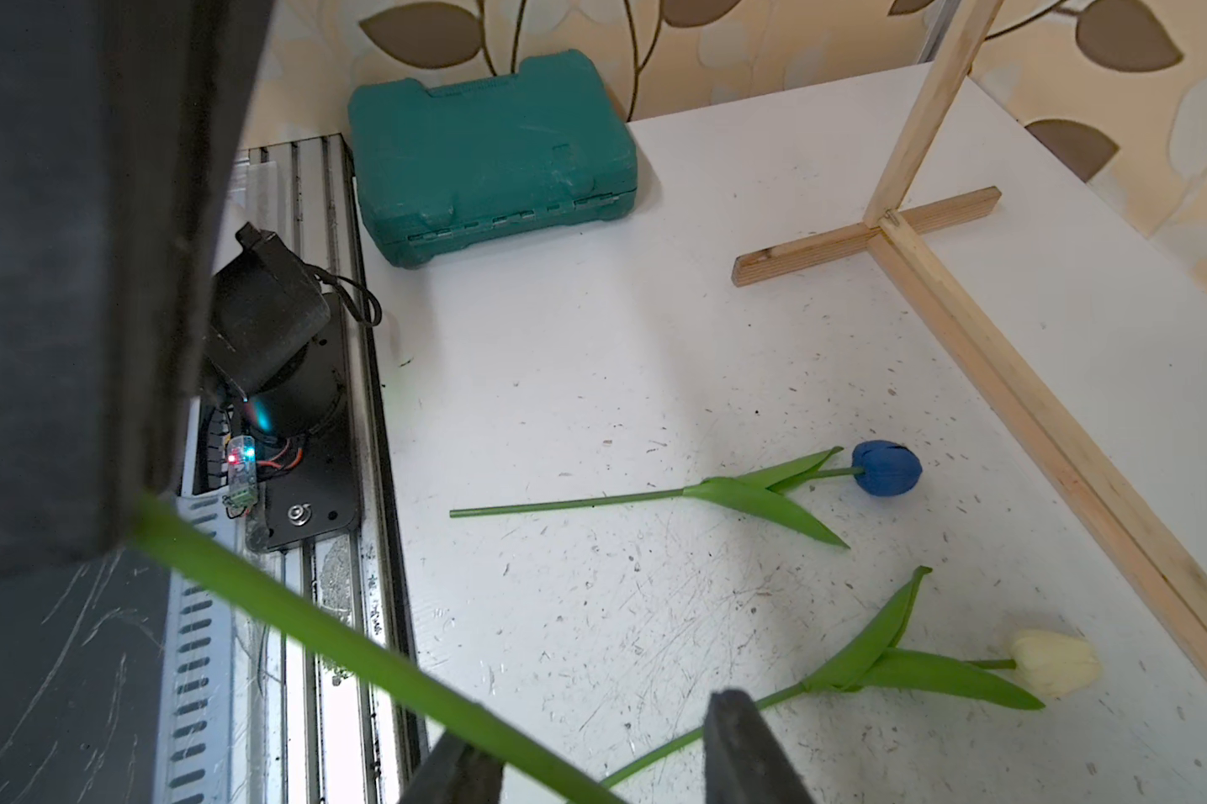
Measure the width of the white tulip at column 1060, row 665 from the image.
4.3 cm.
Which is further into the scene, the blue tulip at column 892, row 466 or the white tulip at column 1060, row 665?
The blue tulip.
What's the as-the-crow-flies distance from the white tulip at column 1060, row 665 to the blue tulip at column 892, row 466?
13.1 cm.
